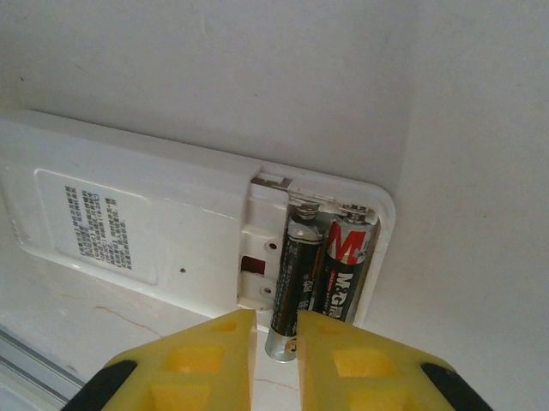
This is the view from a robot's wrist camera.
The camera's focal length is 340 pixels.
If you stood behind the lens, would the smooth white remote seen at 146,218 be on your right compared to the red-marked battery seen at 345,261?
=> No
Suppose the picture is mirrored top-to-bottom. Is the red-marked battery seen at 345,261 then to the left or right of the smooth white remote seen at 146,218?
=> Right
